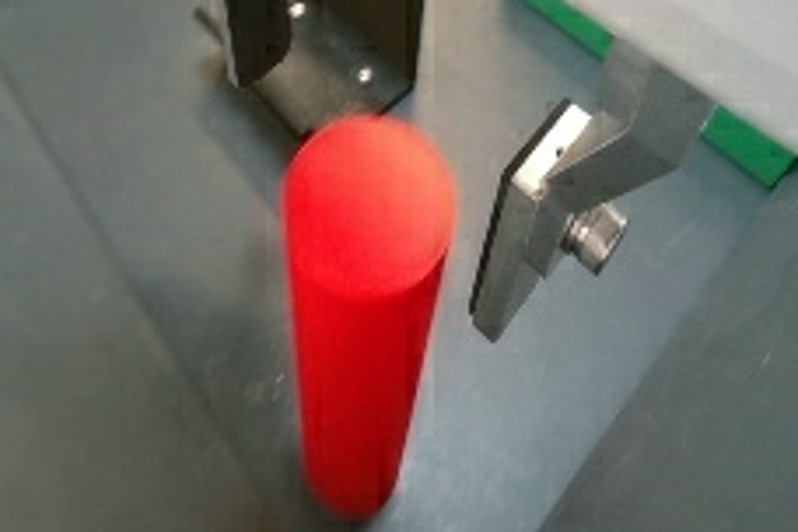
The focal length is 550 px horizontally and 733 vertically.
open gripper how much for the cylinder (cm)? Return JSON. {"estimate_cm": 4.0}
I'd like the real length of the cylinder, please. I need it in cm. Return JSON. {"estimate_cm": 15.1}
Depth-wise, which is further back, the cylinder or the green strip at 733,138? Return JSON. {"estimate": "green strip"}
